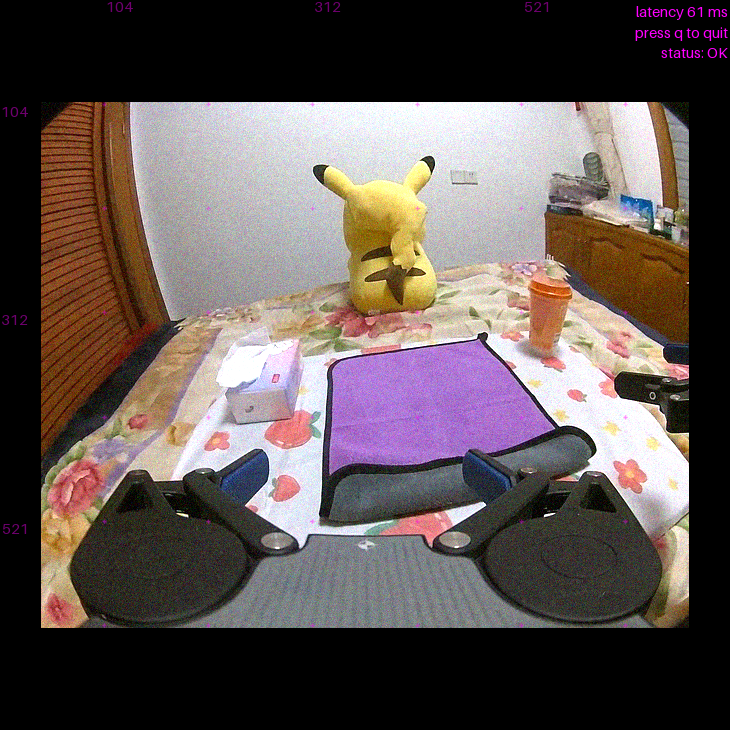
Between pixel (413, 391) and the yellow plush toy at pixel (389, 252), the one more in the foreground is pixel (413, 391).
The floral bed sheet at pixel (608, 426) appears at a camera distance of 31.3 centimeters.
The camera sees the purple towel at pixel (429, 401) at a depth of 41.0 centimeters.
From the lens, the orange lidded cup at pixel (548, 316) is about 43.8 centimeters away.
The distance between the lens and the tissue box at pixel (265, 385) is 39.3 centimeters.
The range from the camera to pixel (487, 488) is 11.1 centimeters.
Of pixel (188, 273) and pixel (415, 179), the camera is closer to pixel (415, 179).
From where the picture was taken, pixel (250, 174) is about 128.0 centimeters away.
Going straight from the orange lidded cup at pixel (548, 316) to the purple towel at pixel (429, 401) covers 26.1 centimeters.
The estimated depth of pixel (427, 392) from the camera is 42.8 centimeters.
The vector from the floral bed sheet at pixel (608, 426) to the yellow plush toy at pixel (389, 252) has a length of 60.4 centimeters.
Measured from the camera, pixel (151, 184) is 116.2 centimeters away.
